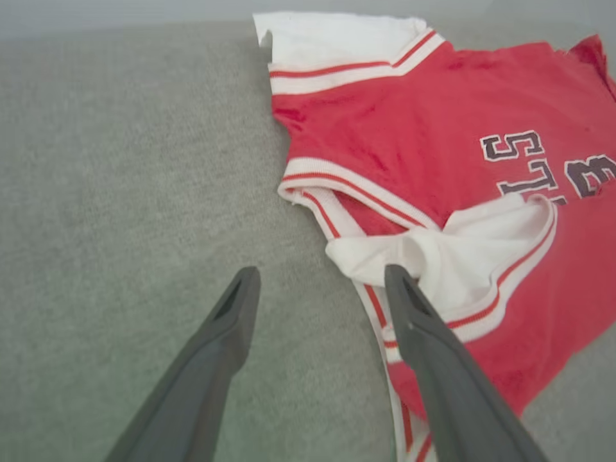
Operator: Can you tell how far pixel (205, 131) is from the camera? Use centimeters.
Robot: Pixel (205, 131) appears at a camera distance of 19.9 centimeters.
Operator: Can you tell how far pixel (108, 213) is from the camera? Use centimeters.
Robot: Pixel (108, 213) appears at a camera distance of 16.4 centimeters.
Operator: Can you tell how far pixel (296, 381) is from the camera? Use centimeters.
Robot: Pixel (296, 381) appears at a camera distance of 15.0 centimeters.
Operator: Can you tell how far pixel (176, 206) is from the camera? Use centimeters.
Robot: Pixel (176, 206) appears at a camera distance of 17.3 centimeters.
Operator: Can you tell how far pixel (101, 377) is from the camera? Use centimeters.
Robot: Pixel (101, 377) appears at a camera distance of 13.6 centimeters.
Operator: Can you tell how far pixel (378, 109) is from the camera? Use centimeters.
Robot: Pixel (378, 109) appears at a camera distance of 22.0 centimeters.
